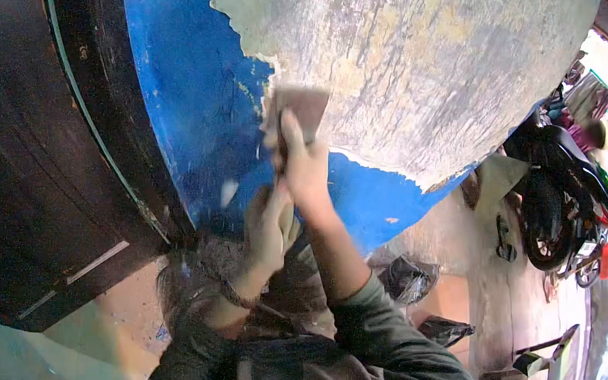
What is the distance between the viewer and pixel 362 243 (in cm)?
68.7

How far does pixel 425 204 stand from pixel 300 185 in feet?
1.15

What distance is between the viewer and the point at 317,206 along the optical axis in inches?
11.29

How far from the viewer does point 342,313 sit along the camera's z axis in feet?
1.09

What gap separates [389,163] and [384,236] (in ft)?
1.01

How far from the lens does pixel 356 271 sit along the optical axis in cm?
32.3

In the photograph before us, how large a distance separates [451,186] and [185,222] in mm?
606

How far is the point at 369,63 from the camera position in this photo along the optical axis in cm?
25.5

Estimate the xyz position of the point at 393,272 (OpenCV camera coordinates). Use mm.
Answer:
(314, 289, 772)

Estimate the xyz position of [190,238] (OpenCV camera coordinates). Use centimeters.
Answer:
(-27.4, 11.9, 53.6)

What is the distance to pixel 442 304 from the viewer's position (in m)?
0.84

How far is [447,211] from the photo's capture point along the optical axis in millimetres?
1064

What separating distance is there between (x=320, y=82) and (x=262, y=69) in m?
0.08

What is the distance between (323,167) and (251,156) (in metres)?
0.15

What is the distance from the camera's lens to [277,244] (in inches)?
11.68

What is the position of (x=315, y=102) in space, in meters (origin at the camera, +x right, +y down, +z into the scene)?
(0.015, -0.110, 0.291)

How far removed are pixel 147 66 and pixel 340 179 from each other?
0.38m

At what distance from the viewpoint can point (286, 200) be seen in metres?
0.30
